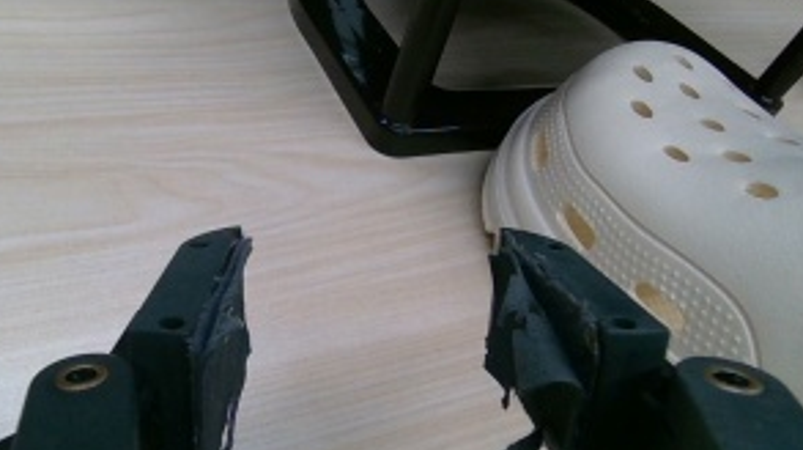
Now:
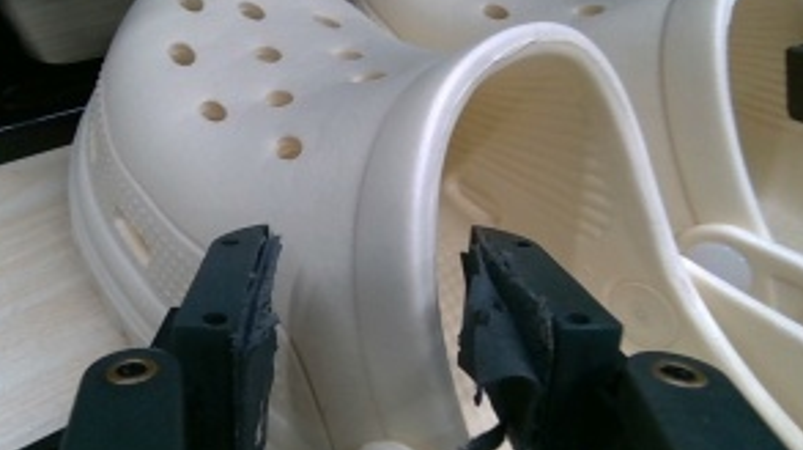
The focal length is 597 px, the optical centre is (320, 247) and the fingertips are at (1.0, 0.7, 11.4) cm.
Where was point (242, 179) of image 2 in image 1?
[716, 205]
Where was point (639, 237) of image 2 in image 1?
out of view
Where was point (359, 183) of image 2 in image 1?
out of view
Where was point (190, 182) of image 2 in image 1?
[662, 198]
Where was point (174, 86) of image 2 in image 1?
[638, 130]
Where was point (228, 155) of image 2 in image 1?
[699, 186]
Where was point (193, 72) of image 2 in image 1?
[653, 124]
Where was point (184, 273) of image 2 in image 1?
[637, 261]
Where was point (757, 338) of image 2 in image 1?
out of view
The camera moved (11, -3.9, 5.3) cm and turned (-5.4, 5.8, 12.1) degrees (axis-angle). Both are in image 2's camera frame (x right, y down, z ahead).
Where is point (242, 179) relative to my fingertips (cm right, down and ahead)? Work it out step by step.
In image 1: (716, 205)
Lens distortion: small
Without the rotation = (716, 205) rotated by (5.4, -5.8, -12.1) degrees = (618, 79)
Shift in x = 618 - 242 = 376 px
Pixels from centre = 618 - 320 = 298 px
Depth = (focal length * move right - pixels from centre * move ahead) / shift = (597 * 11 - 298 * 5.3) / 376 = (6567 - 1579.4) / 376 = 4987.6 / 376 = 13.3 cm
Right of the camera = (x - centre x) * depth / focal length = (242 - 320) * 13.3 / 597 = -1.7 cm
Down from the camera = (y - centre y) * depth / focal length = (179 - 247) * 13.3 / 597 = -1.5 cm
From the fingertips = (right, down, depth) - fingertips = (-1.7, -1.5, 13.3) - (1.0, 0.7, 11.4) = (-2.7, -2.2, 1.9) cm
If I closed now, would that point be between the fingertips? no
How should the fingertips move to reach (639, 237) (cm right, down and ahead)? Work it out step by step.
In image 1: out of view, so can't triangulate
Depth by eye ≈ 13.2 cm
Right of the camera = (x - centre x) * depth / focal length = (639 - 320) * 13.2 / 597 = 7.1 cm
Down from the camera = (y - centre y) * depth / focal length = (237 - 247) * 13.2 / 597 = -0.2 cm
From the fingertips = (right, down, depth) - fingertips = (7.1, -0.2, 13.2) - (1.0, 0.7, 11.4) = (6.1, -0.9, 1.8) cm
If I closed now, would that point be between the fingertips? no
